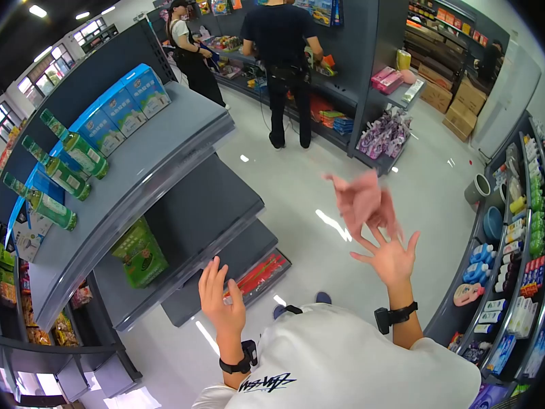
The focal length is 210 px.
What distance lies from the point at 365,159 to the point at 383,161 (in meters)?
0.19

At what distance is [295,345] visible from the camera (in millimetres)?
330

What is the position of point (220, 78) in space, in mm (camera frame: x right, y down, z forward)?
(-810, -2023, 2826)

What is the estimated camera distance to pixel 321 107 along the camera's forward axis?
2026 millimetres

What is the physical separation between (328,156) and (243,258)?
1440mm

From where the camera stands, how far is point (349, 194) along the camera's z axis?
1.787 ft

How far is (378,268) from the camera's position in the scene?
0.45m

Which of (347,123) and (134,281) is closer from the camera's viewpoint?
(134,281)

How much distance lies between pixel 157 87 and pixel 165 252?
0.46 meters

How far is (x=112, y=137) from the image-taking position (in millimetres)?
318

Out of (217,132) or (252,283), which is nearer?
(217,132)

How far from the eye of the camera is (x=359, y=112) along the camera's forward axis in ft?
4.76

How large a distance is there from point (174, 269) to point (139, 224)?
17.7 centimetres

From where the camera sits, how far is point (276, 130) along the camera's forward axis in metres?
1.90

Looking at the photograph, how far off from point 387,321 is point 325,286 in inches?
44.49

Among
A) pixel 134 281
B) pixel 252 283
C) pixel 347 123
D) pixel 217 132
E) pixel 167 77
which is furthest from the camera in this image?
pixel 347 123

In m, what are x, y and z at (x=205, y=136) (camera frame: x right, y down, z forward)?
(-0.104, -0.107, 0.307)

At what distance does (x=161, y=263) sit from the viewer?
1.708 feet

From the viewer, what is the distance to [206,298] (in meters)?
0.37

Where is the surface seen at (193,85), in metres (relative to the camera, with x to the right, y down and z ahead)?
(-1.018, -1.579, 2.301)

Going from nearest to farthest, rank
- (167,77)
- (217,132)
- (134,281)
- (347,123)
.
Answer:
(217,132), (167,77), (134,281), (347,123)

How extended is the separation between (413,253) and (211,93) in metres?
2.80
